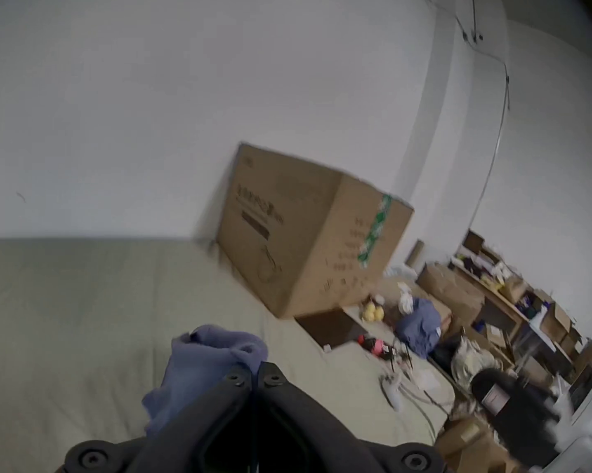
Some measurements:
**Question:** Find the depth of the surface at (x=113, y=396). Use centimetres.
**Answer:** roughly 26.9 cm

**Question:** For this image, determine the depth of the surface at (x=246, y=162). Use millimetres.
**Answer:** roughly 949 mm

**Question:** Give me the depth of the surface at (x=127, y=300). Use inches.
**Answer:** roughly 20.4 in

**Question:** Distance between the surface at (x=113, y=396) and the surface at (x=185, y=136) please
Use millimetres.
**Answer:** roughly 912 mm

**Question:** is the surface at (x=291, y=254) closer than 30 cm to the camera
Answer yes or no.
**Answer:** no

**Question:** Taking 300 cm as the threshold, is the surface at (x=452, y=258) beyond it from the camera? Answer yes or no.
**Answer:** no

